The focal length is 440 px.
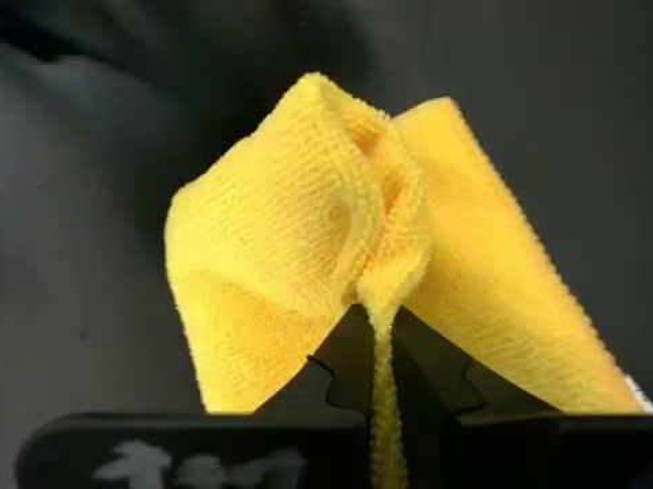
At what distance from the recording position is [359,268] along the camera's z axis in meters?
0.10

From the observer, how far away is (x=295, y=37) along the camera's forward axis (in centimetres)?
18.3

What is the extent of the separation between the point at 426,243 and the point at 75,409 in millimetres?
151

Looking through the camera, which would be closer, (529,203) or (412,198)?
(412,198)

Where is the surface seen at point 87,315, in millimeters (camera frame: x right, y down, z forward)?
(-97, 29, 180)

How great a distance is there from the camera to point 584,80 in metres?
0.14

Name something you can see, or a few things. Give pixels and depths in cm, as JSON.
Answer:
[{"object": "yellow towel", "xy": [374, 294], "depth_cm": 9.7}]

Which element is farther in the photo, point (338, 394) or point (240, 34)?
point (240, 34)

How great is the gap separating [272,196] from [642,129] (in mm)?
111

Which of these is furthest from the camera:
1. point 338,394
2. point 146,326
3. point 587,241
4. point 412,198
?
point 146,326

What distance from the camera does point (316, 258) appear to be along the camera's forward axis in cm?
10.9

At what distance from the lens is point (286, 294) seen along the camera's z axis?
0.12 metres

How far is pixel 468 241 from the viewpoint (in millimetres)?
118

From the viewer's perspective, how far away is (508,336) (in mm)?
108

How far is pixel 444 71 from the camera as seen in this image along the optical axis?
0.16 metres

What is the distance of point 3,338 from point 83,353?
47 millimetres

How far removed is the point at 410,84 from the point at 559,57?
0.162ft

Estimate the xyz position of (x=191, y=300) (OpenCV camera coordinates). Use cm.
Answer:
(-4.0, 1.7, 13.0)
